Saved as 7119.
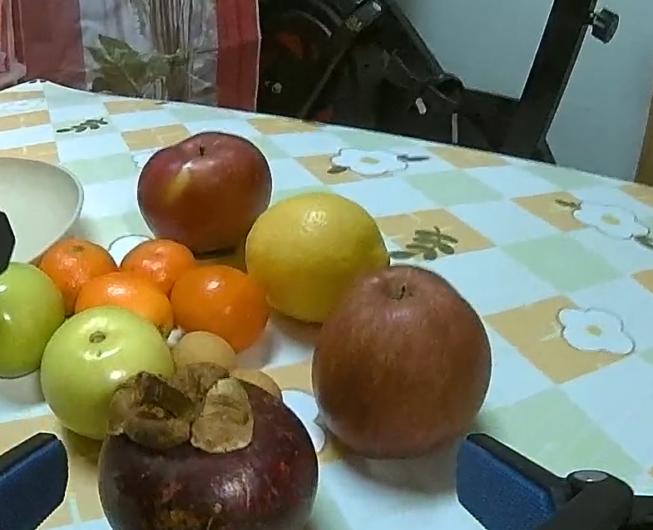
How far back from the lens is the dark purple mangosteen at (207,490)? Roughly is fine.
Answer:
141mm
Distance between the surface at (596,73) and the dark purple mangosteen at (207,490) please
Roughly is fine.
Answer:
1248mm
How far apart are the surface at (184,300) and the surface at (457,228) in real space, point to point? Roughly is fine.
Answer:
188mm
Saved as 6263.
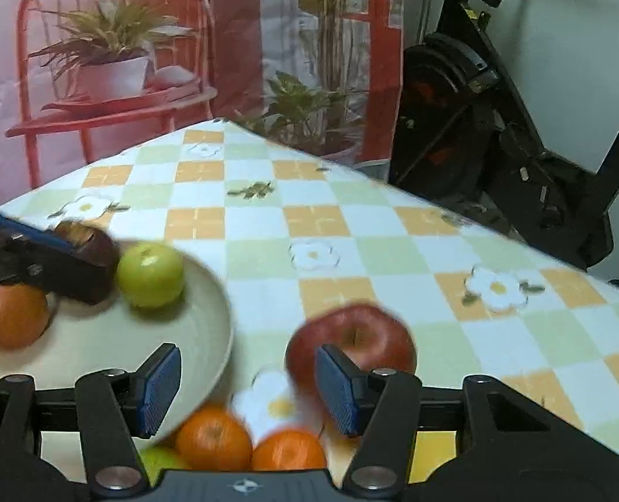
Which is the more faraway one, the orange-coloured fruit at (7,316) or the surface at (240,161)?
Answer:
the surface at (240,161)
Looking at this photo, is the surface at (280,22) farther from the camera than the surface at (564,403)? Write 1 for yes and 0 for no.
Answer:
1
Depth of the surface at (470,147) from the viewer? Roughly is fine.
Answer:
1073mm
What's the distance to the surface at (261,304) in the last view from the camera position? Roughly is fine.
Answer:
311mm
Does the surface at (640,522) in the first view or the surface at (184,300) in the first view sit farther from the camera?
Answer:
the surface at (184,300) in the first view
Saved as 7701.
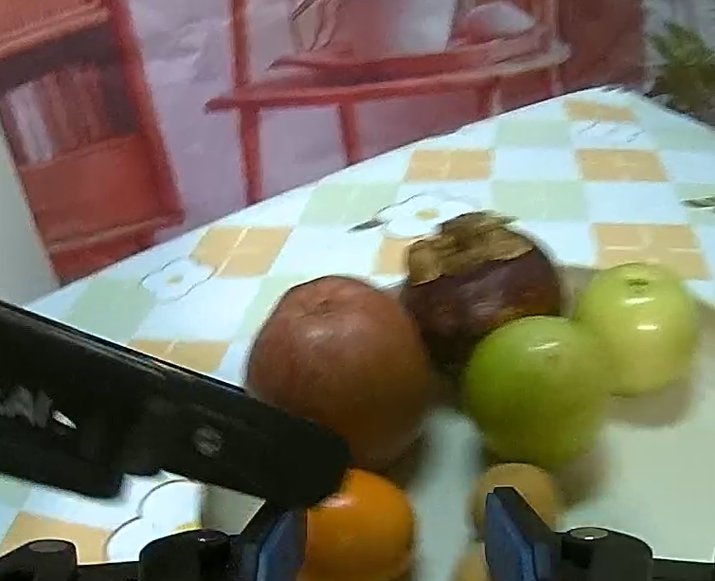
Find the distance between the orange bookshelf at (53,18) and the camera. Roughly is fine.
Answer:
754mm
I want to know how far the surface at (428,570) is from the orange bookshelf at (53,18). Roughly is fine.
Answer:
796mm
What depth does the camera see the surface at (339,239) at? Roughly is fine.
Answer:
384mm
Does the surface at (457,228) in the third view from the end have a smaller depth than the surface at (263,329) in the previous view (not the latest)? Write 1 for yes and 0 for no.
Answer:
0
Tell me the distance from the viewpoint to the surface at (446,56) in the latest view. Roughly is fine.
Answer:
849mm
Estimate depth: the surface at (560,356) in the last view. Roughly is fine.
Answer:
194mm
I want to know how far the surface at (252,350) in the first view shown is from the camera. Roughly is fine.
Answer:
261mm
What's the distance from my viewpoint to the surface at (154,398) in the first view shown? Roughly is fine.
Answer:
146mm
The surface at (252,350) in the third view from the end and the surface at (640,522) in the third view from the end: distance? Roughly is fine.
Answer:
197mm
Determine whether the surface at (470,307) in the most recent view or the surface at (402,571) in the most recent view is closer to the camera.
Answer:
the surface at (402,571) in the most recent view
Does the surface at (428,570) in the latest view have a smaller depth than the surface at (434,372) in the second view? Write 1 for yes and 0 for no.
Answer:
1
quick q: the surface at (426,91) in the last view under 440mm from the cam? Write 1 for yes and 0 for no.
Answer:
0
